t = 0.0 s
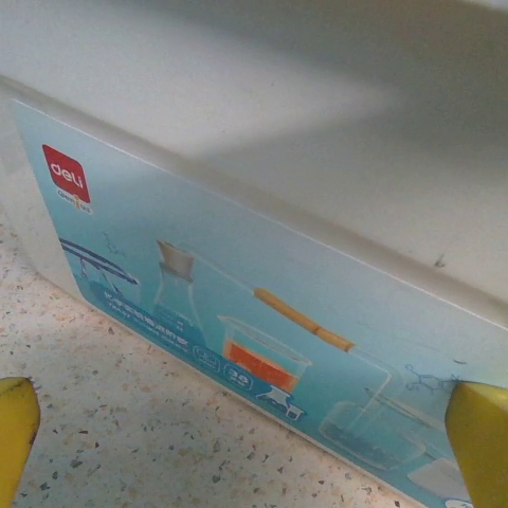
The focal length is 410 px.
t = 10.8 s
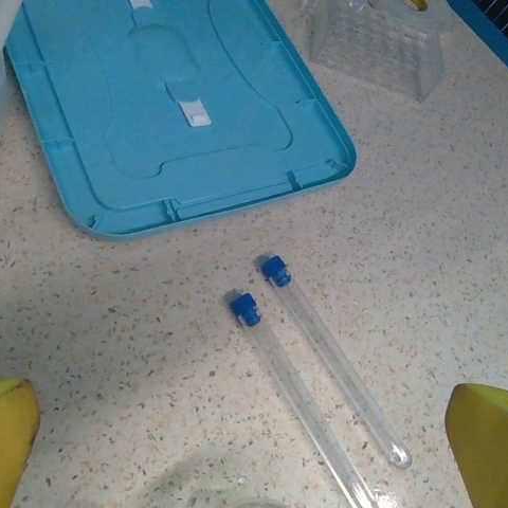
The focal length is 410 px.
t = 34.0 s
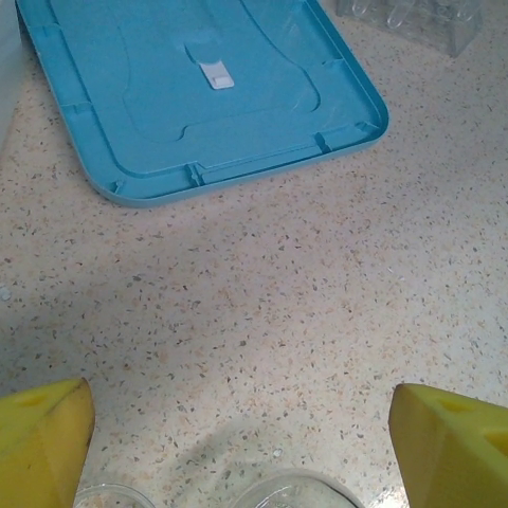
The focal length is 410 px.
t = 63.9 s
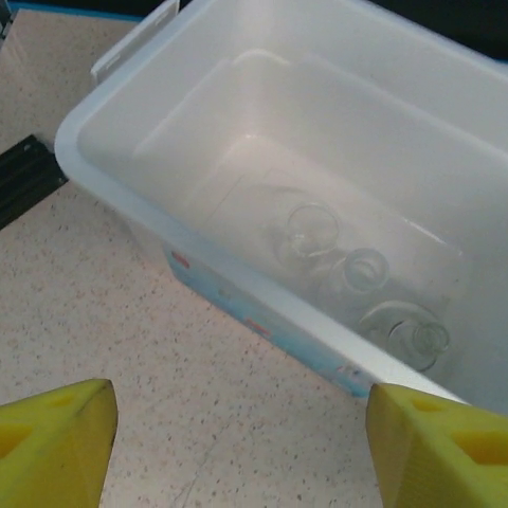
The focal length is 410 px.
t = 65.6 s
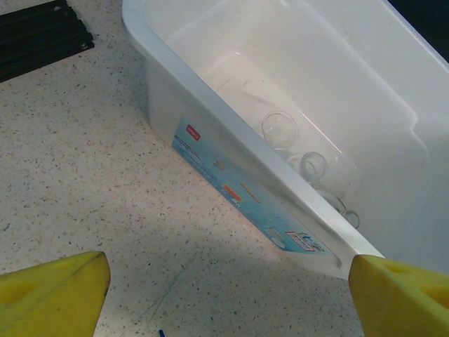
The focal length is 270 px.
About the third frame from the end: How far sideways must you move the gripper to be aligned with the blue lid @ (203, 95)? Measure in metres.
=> Left 0.03 meters
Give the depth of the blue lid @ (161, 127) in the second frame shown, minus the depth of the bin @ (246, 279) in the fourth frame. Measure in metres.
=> 0.11 meters
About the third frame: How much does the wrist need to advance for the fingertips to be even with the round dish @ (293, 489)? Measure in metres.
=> 0.07 meters
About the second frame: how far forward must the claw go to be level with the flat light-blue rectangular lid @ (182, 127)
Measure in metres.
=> 0.27 meters
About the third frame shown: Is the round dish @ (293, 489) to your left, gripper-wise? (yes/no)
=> No
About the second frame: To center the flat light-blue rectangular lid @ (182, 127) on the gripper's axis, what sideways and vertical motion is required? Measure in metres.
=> Left 0.05 meters, then up 0.01 meters
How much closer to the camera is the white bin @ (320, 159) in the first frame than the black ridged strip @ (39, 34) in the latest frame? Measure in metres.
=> 0.24 meters
